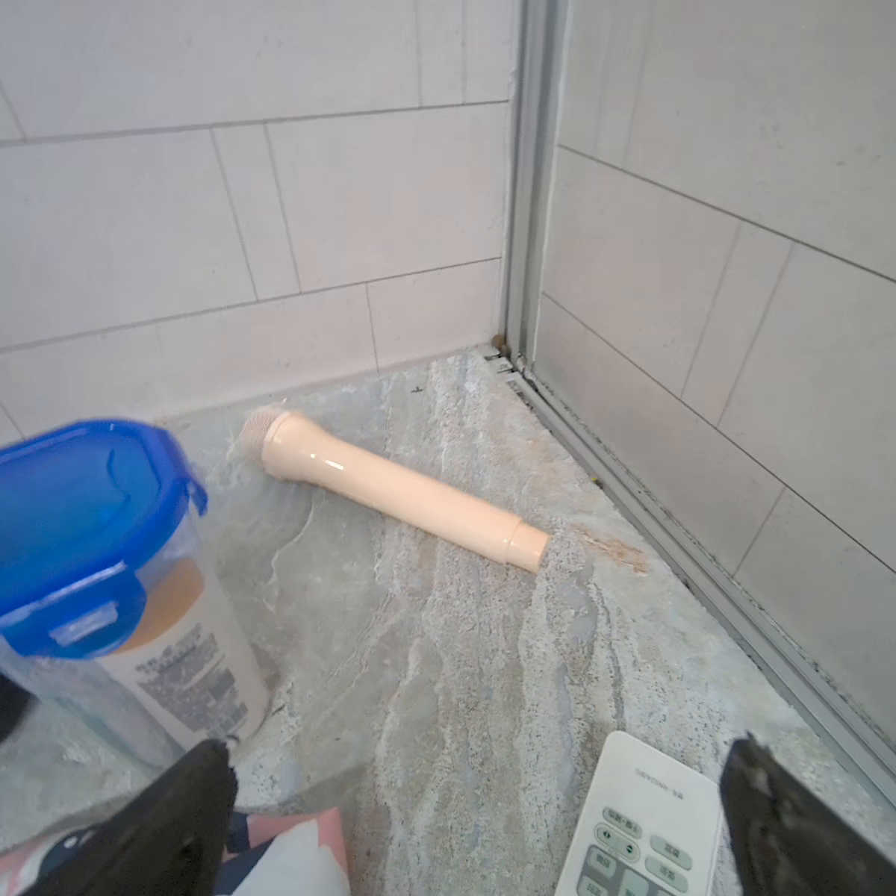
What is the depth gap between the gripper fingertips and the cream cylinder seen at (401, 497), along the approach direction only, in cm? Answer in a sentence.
Along the tool axis, the cream cylinder seen at (401, 497) sits beyond the tool tip by 23.8 cm.

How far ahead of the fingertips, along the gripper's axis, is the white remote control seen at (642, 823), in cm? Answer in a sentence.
The axial distance from the jaws to the white remote control seen at (642, 823) is 7.1 cm.

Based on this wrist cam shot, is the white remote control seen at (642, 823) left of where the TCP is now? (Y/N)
N

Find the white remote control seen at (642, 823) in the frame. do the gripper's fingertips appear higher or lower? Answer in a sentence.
In the frame, the gripper's fingertips appear higher than the white remote control seen at (642, 823).

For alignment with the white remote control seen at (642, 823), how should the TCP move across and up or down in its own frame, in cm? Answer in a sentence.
The sideways and vertical offset from the gripper's axis to the white remote control seen at (642, 823) is 8.0 cm to the right and 13.7 cm down.

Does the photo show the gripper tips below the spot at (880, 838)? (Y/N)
N.

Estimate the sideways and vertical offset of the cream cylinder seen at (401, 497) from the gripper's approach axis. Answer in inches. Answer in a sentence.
Aligning the claw with the cream cylinder seen at (401, 497) in the gripper's own frame takes 1.5 in to the left and 3.0 in down.

